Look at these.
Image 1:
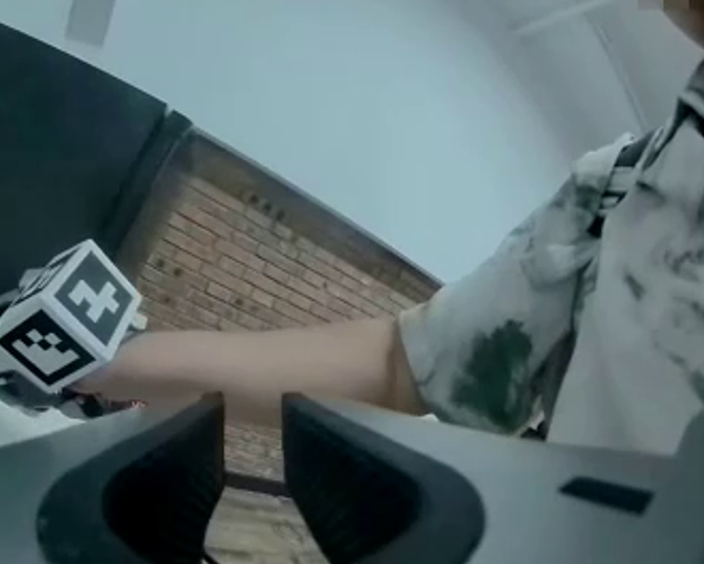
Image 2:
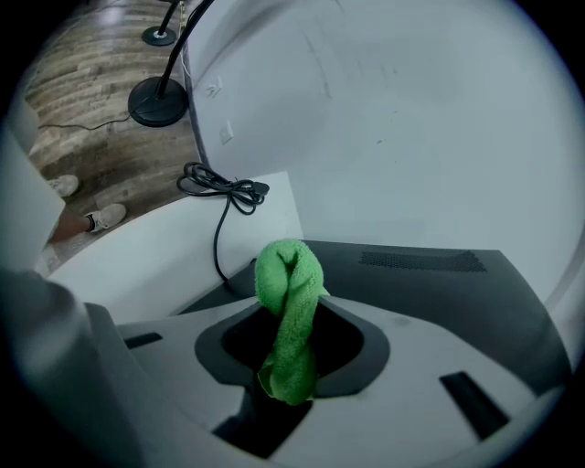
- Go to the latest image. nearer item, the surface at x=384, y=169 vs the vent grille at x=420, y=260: vent grille at x=420, y=260
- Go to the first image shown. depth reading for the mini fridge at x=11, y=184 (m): 0.238
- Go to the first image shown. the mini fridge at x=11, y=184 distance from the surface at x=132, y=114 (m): 0.185
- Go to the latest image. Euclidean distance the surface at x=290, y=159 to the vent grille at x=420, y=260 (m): 0.485
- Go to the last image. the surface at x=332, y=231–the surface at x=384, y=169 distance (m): 0.278
